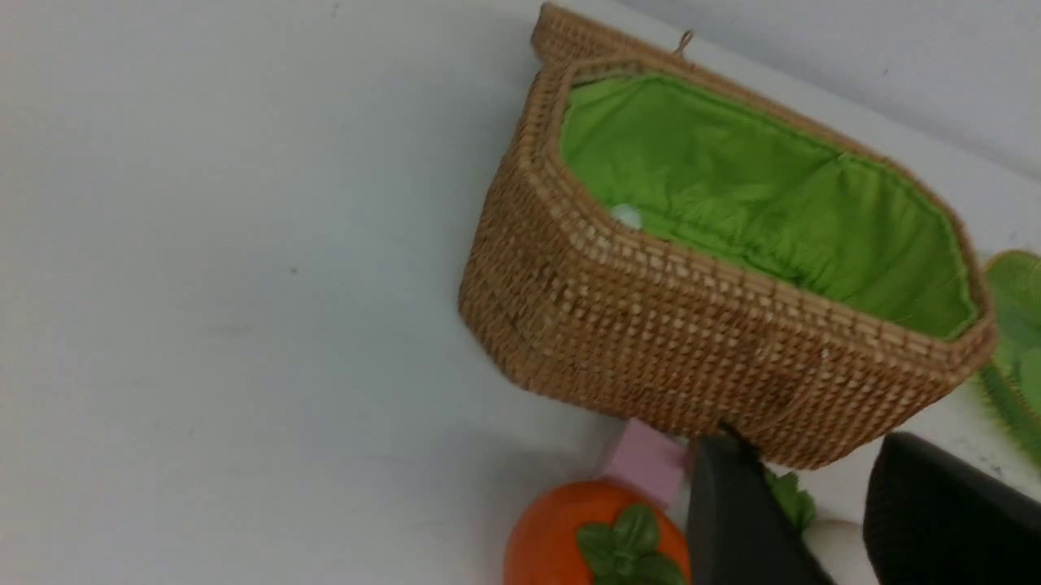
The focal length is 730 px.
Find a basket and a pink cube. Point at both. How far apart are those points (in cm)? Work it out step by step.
Basket: pixel (638, 330), depth ≈ 34.2 cm
Pink cube: pixel (645, 457), depth ≈ 36.2 cm
Offset across the image ≈ 6.4 cm
Depth offset = 36.2 − 34.2 = 2.0 cm
Total distance = √(offset across the image² + depth offset²) = √(6.4² + 2.0²) = 6.7 cm
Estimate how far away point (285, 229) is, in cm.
40.8
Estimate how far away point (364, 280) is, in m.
0.406
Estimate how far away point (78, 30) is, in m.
0.444
